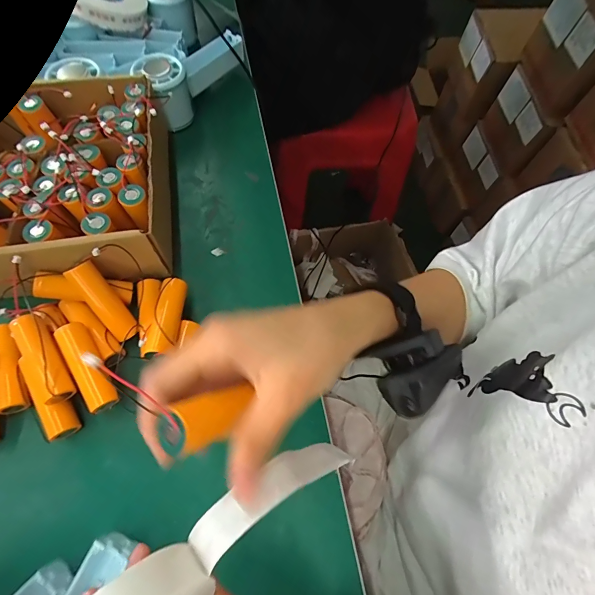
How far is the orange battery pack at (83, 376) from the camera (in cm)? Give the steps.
Endpoints: (66, 323), (106, 408)
Real size ~ 7.3 cm
Size in the image = sqrt((106 - 66)**2 + (408 - 323)**2) = 94 px
Focal length ~ 350 px
Distance from the camera = focal length * real size / size in the image = 350 * 7.3 / 94 = 27.2 cm
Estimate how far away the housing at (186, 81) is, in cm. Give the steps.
Endpoints: (157, 95), (241, 37)
Real size ~ 12.3 cm
Size in the image = sqrt((241 - 157)**2 + (95 - 37)**2) = 102 px
Distance from the camera = focal length * real size / size in the image = 350 * 12.3 / 102 = 42.2 cm
